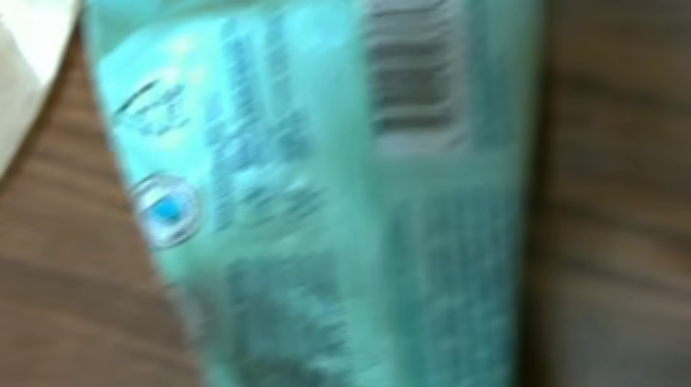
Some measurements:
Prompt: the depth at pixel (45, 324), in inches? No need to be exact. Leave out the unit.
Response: 7

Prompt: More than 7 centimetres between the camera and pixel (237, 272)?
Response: Yes.

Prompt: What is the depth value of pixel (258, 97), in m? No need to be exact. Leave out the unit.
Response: 0.11

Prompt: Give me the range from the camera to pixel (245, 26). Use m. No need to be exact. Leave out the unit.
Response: 0.11

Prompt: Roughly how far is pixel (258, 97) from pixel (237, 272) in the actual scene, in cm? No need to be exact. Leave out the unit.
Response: 3

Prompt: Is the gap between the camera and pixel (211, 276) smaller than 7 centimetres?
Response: No.

